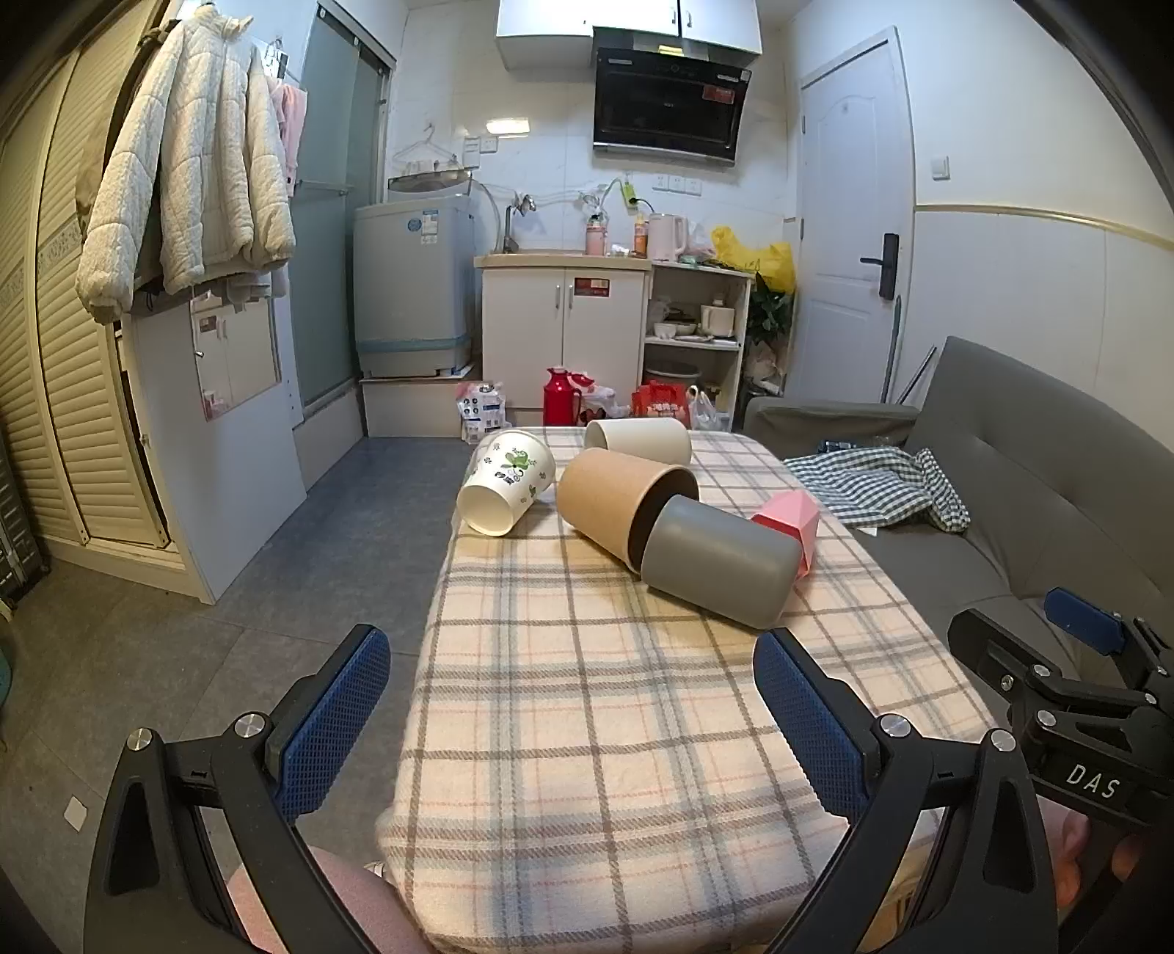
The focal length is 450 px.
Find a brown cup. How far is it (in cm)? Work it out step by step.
Location: (609, 494)
Edge pixels: (590, 539), (648, 460)
Apparent size = sqrt((648 - 590)**2 + (539 - 460)**2) = 98 px
Physical size ~ 7.5 cm
Depth = focal length * physical size / apparent size = 450 * 7.5 / 98 = 34.4 cm
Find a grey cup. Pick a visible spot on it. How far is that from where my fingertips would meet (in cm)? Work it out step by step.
Where the fingertips would meet: pixel (569, 620), depth ~ 13.1 cm
Grey cup: pixel (735, 568), depth ~ 27.3 cm
Ahead = object depth - fingertip depth = 27.3 - 13.1 = 14.2 cm
Right of the fingertips ~ 10.6 cm
Down from the fingertips ~ 0.7 cm
Distance = sqrt(ahead**2 + right**2 + down**2) = sqrt(14.2**2 + 10.6**2 + 0.7**2) = 17.7 cm
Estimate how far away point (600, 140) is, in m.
1.655
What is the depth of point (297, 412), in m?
1.390
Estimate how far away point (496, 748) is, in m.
0.212
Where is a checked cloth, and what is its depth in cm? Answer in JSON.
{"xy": [601, 787], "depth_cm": 19.5}
